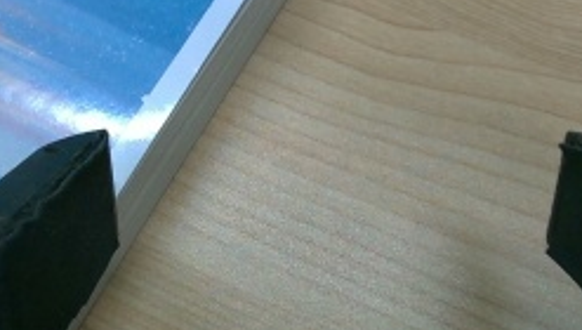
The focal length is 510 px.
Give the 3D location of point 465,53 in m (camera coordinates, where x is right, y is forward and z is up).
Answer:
(0.049, 0.143, 0.032)

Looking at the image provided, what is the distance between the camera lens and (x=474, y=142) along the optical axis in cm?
13.3

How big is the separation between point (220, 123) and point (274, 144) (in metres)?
0.016

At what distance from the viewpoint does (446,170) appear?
0.130 meters

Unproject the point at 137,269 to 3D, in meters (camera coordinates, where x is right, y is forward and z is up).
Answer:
(-0.036, 0.122, -0.024)

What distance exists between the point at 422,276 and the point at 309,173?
0.036m

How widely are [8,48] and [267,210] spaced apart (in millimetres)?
77

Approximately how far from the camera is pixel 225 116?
0.447ft

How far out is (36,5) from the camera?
0.425 feet

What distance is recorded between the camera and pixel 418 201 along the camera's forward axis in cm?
12.7

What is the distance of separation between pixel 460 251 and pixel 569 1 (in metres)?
0.086

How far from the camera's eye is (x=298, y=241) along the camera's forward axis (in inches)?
4.88

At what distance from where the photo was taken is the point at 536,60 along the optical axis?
14.2cm

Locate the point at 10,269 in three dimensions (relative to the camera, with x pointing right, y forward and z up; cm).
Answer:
(-3.3, 6.2, -1.2)

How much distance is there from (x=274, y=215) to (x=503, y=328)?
0.187ft

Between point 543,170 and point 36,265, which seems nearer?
point 36,265

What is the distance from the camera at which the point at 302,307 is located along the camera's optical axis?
0.118 meters

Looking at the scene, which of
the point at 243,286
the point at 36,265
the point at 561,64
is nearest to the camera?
the point at 36,265

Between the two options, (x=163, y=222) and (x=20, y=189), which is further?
(x=163, y=222)

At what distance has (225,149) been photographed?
133 millimetres

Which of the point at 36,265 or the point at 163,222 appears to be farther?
the point at 163,222

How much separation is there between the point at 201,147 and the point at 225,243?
0.086 ft

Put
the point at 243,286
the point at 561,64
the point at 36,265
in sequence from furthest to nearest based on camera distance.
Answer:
the point at 561,64
the point at 243,286
the point at 36,265
